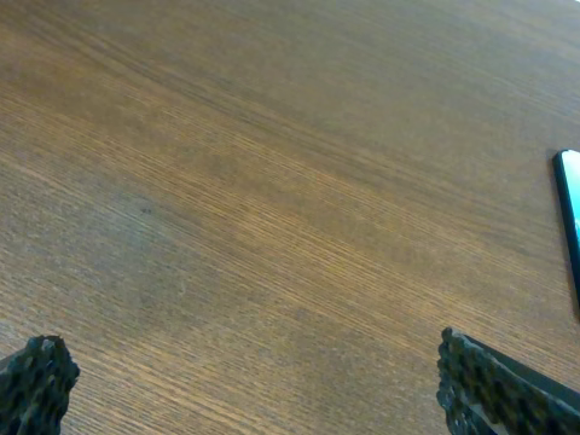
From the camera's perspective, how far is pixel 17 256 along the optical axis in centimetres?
18.8

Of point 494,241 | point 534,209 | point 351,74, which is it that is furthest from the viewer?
point 351,74

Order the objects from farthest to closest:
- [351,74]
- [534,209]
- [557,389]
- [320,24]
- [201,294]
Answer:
[320,24] → [351,74] → [534,209] → [201,294] → [557,389]

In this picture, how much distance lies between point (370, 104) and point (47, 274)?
0.253 meters

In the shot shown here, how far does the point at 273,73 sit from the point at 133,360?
0.230m

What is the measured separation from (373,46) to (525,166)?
161 millimetres

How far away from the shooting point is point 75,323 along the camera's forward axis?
0.589ft

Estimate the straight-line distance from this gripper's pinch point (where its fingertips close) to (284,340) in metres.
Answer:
0.111

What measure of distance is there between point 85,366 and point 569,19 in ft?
1.944

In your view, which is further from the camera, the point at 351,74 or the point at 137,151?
the point at 351,74

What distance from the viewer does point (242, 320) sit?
20.1cm

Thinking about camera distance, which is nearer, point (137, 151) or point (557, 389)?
point (557, 389)

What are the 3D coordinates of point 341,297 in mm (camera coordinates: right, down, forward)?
(28, 45, 222)

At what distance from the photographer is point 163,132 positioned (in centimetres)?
25.2

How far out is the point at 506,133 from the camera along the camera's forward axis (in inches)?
13.25

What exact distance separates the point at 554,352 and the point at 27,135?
33.8 centimetres

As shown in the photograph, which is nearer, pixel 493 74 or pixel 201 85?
pixel 201 85

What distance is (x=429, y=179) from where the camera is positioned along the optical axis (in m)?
0.287

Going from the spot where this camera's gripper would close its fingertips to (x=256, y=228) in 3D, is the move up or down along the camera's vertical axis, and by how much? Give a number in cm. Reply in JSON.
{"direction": "up", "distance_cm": 2.7}

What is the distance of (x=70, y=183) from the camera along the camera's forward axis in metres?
0.216

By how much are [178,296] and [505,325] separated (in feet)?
0.624

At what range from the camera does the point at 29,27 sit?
0.271 metres

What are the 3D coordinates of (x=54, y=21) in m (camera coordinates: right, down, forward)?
(-0.177, -0.148, 0.281)

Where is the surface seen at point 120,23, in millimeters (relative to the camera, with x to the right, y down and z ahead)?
(-133, -152, 296)

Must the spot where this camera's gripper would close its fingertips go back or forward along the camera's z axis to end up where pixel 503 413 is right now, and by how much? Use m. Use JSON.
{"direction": "back", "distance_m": 0.018}

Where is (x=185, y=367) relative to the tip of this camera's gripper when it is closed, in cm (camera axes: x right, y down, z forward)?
(-4.1, 3.8, 8.8)

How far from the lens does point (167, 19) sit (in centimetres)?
31.1
